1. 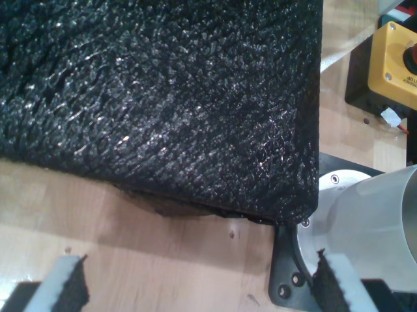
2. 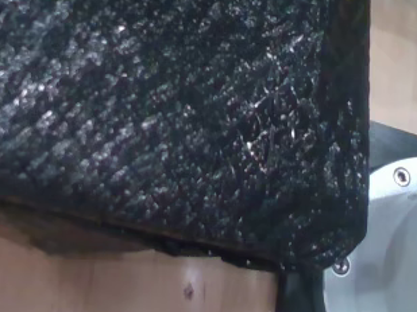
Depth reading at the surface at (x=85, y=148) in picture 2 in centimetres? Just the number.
23.8
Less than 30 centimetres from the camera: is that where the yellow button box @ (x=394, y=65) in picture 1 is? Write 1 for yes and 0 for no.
0
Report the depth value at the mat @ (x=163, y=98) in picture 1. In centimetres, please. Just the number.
24.7
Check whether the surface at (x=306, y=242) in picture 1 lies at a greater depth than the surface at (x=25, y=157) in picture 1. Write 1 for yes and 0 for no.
1
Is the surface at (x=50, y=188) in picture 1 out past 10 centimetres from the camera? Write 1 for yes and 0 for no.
1
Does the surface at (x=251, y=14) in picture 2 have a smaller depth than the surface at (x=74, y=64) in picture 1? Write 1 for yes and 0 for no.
0
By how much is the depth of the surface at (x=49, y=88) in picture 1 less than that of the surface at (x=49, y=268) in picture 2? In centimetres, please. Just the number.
9.8
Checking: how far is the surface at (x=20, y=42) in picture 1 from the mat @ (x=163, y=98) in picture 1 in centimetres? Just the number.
8.6
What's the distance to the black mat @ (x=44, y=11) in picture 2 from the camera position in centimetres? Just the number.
24.2
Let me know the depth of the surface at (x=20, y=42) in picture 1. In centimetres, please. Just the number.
22.8
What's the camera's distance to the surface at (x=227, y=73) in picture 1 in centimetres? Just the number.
26.8
